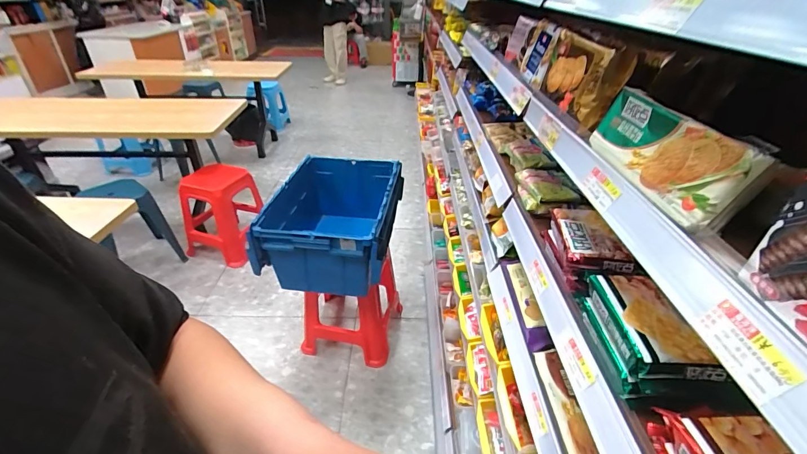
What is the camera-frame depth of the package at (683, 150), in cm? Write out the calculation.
Opposite edges: (608, 109), (748, 201)
Real span across the line of sight ≈ 16.9 cm
Span in pixels = √((748 - 608)² + (201 - 109)²) = 168 px
Focal length ≈ 380 px
Distance = focal length · real span / span in pixels = 380 · 16.9 / 168 = 38.2 cm
